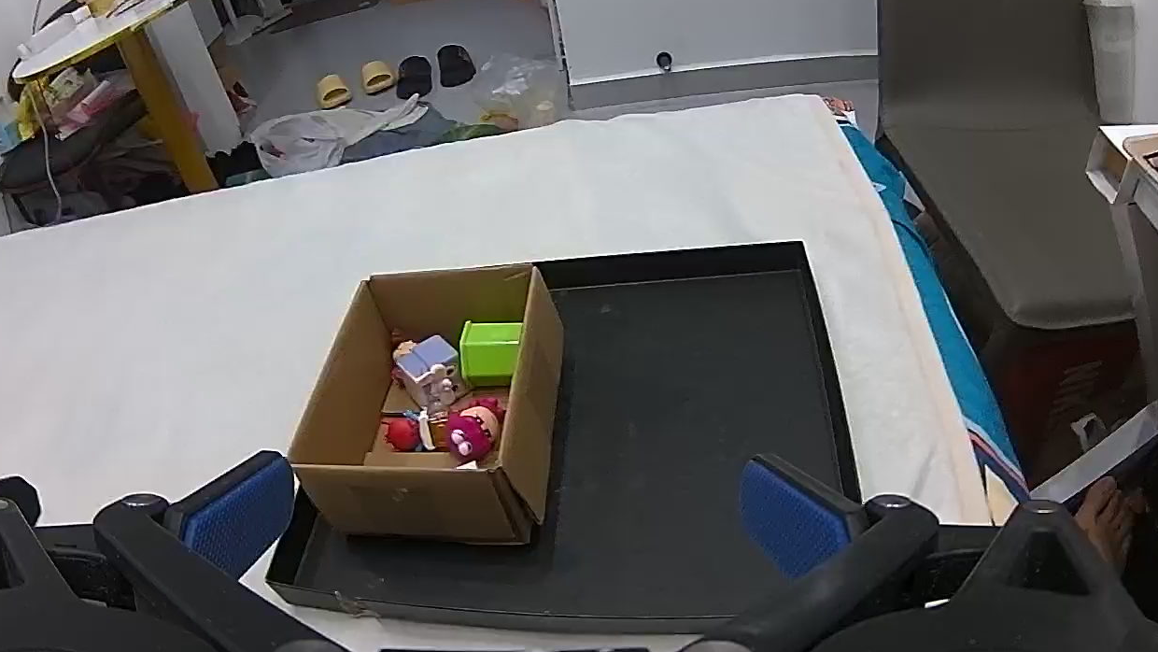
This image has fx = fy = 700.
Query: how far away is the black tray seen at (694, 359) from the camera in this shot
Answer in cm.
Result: 56.6 cm.
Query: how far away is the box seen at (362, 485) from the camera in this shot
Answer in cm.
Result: 42.4 cm.
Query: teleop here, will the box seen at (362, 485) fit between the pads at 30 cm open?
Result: Yep.
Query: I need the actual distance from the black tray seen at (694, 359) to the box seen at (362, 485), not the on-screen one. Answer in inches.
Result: 11.5 in.
